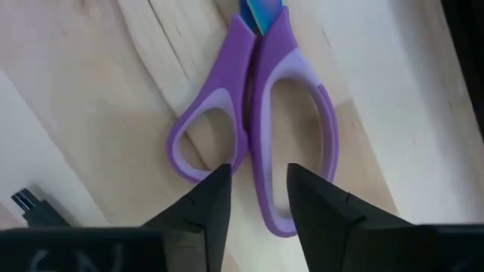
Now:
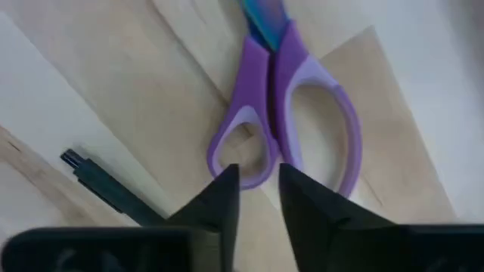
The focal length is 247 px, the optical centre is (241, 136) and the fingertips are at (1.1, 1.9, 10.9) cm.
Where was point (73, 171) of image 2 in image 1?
[23, 214]
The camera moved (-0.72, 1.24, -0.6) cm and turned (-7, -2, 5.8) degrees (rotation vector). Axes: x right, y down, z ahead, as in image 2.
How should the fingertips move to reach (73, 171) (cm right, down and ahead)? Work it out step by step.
Same point in image 1: (23, 214)
Lens distortion: small
Corrected for the turn = (23, 214) rotated by (7, 2, -5.8) degrees = (52, 200)
Shift in y = 200 - 171 = 29 px
Pixels from centre = 200 - 136 = 64 px
Depth = (focal length * move down - pixels from centre * move ahead) / shift = (247 * 1.24 - 64 * (-0.6)) / 29 = (306.28 - (-38.4)) / 29 = 344.68 / 29 = 11.9 cm
Right of the camera = (x - centre x) * depth / focal length = (73 - 241) * 11.9 / 247 = -8.1 cm
Down from the camera = (y - centre y) * depth / focal length = (171 - 136) * 11.9 / 247 = 1.7 cm
Offset = (right, down, depth) - fingertips = (-8.1, 1.7, 11.9) - (1.1, 1.9, 10.9) = (-9.2, -0.2, 1.0) cm
If I closed now, would that point be between the fingertips? no
